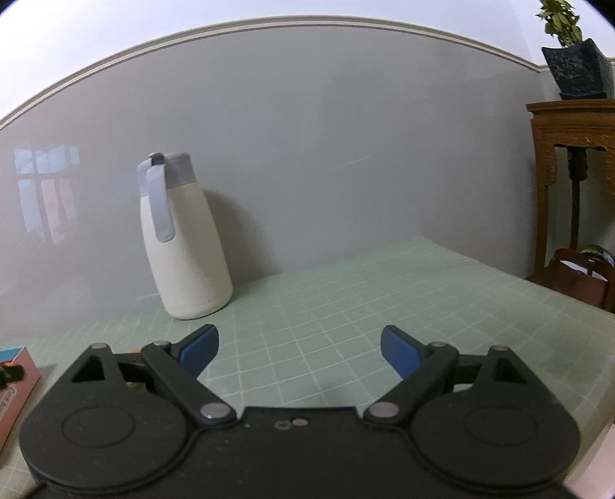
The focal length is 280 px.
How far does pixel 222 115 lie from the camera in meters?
0.470

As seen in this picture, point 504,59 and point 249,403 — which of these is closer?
point 249,403

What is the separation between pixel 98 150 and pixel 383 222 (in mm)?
614

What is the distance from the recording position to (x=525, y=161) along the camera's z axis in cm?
65.2

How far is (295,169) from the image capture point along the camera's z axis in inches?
20.68

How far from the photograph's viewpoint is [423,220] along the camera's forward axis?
0.611m

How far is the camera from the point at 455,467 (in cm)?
3.6

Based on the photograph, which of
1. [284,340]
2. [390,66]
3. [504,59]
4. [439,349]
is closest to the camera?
[439,349]

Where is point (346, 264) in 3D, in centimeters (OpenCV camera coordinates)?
(8.9, 0.5, 54.9)

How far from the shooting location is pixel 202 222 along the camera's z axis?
41.1 cm

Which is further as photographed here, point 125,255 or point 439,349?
point 125,255

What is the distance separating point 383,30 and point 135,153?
604 millimetres

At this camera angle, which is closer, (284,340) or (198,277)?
(284,340)

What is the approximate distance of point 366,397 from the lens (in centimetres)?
22.1

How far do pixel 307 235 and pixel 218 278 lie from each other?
0.670 ft

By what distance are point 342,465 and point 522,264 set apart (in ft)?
3.298

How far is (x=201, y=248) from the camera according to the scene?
0.410 m

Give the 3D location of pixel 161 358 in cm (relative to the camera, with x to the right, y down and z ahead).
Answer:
(-4.4, 3.1, 7.9)

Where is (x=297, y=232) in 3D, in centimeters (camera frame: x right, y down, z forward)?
(-0.7, -5.7, 55.5)

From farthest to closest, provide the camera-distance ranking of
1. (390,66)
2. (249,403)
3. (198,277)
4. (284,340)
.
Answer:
(390,66)
(198,277)
(284,340)
(249,403)

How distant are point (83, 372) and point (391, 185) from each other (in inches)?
23.83

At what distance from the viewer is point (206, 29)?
1.356 ft

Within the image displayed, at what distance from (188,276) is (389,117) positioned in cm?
50.6
